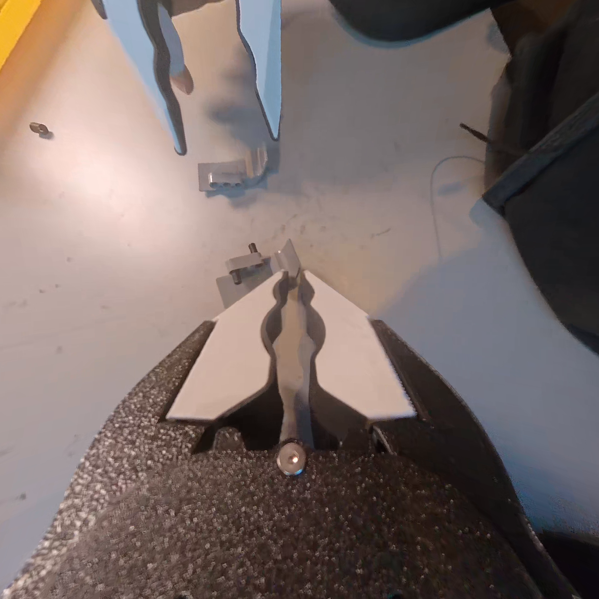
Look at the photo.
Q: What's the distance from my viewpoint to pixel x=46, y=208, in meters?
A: 0.19 m
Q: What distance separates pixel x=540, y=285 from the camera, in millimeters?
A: 150 mm
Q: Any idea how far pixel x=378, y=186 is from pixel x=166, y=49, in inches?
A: 6 in
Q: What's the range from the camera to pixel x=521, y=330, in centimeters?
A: 15 cm
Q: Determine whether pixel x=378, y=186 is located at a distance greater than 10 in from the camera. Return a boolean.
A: false
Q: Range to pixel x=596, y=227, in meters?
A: 0.12 m
